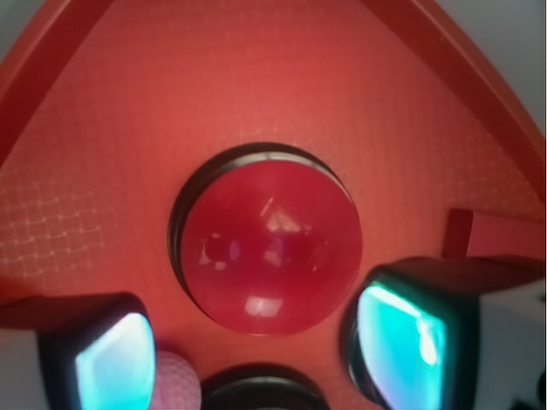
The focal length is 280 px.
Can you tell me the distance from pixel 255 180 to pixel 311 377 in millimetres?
119

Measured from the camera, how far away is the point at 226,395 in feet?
0.43

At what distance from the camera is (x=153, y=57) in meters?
0.12

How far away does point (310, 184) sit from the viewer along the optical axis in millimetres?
104

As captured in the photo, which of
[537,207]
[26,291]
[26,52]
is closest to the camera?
[26,52]

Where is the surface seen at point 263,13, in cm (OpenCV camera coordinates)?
(0.2, -9.0, 12.5)

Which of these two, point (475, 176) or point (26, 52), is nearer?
point (26, 52)

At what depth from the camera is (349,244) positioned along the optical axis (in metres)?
0.11

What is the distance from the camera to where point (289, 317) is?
0.11 meters

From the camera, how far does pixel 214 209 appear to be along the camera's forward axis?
101 mm

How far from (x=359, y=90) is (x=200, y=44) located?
0.08 m

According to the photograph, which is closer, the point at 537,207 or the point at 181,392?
the point at 181,392

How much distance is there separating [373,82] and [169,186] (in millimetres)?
112

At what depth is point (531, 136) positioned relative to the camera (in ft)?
0.49

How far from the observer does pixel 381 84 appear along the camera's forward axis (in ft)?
0.45

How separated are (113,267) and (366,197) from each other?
0.422 ft

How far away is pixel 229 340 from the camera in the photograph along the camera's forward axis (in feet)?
0.47

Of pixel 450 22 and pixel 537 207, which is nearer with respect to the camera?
pixel 450 22

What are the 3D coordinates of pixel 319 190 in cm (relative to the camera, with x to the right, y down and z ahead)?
(2.2, -0.7, 10.5)

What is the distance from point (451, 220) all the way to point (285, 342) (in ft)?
0.37

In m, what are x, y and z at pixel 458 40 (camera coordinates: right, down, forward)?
(0.102, -0.087, 0.133)

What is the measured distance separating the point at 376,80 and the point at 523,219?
0.12 metres

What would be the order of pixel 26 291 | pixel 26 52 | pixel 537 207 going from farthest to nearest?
pixel 537 207
pixel 26 291
pixel 26 52
